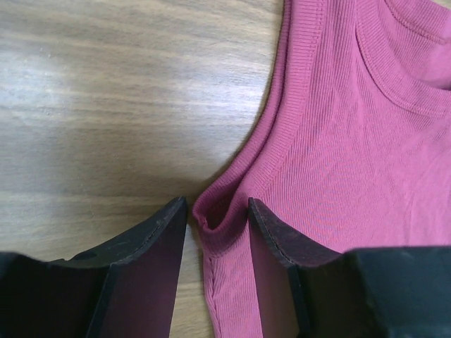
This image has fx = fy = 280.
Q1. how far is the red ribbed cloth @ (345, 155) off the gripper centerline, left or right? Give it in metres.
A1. Right by 0.084 metres

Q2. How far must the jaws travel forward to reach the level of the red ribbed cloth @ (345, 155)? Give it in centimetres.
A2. 4.2 centimetres

